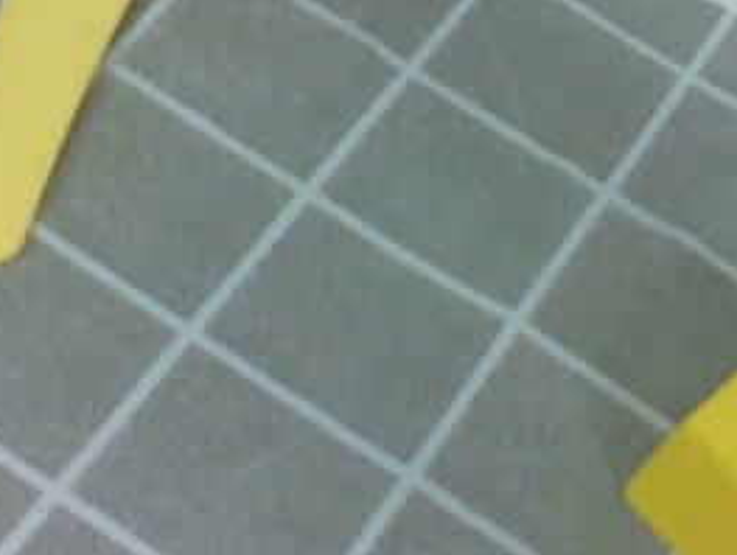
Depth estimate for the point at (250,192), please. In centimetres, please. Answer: The camera is separated from the point at (250,192) by 32.6 cm.
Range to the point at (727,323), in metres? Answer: The depth of the point at (727,323) is 0.332 m.
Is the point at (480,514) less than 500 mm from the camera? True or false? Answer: True.
